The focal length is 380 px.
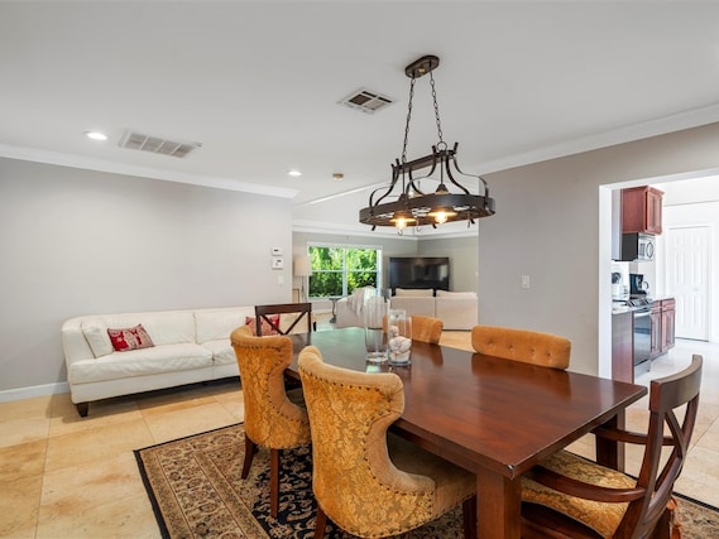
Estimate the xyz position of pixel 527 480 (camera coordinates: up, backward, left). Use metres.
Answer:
(-0.81, -1.45, -0.65)

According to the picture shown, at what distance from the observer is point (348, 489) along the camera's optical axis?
1376 mm

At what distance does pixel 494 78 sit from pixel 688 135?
5.59ft

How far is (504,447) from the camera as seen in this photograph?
113 centimetres

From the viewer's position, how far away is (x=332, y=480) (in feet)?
4.68

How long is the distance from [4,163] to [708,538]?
5919mm

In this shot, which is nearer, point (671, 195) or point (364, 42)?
point (364, 42)

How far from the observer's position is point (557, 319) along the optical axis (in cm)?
355

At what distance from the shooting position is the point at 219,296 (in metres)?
5.00

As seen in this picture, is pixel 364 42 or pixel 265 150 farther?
pixel 265 150

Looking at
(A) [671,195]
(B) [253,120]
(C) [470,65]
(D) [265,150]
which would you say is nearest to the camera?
(C) [470,65]

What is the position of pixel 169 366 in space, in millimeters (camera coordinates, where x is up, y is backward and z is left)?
(-937, -3747, 1816)

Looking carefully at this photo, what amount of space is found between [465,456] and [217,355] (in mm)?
3408

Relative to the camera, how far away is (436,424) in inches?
51.6

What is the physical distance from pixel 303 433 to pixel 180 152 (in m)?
3.06

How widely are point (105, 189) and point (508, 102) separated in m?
4.16

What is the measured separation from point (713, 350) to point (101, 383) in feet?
25.9

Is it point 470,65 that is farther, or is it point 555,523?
point 470,65

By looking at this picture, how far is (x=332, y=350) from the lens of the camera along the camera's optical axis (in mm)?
2538

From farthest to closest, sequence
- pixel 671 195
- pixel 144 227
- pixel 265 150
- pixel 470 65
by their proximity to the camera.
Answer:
pixel 671 195 → pixel 144 227 → pixel 265 150 → pixel 470 65

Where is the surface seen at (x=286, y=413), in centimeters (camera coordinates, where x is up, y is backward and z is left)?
(-76, -204, 38)

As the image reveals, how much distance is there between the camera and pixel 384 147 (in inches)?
142

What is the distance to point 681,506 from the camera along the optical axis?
200cm
